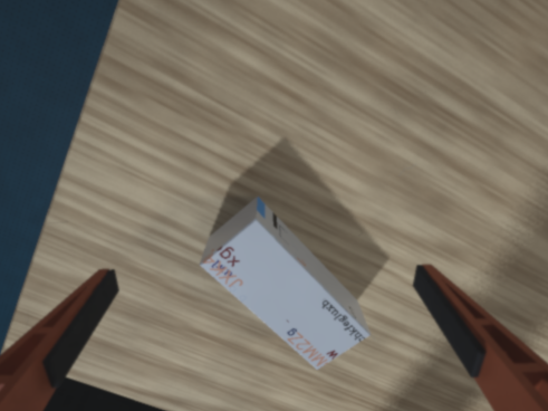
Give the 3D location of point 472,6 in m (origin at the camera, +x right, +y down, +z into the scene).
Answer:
(0.111, -0.111, 0.189)

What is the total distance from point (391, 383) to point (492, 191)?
180 mm

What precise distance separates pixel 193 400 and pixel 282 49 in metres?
0.28

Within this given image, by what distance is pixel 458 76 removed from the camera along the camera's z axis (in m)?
0.20

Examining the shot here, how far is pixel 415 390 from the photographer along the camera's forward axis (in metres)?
0.30

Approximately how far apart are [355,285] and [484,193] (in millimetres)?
109

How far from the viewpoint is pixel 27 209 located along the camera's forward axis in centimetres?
106.8

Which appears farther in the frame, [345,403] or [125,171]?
[345,403]

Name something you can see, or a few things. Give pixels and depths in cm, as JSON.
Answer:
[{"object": "box", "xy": [285, 284], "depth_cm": 21.1}]

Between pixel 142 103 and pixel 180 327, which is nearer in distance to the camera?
pixel 142 103

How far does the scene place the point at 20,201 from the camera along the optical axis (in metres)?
1.06

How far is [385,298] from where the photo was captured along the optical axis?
0.858ft

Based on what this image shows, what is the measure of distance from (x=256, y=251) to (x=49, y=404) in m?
0.59

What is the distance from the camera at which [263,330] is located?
27.0 cm

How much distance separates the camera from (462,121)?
213mm

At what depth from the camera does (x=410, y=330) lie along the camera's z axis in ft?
0.90

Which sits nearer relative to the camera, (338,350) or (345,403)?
(338,350)

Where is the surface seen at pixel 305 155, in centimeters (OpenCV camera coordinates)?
(2.0, -3.2, 21.9)
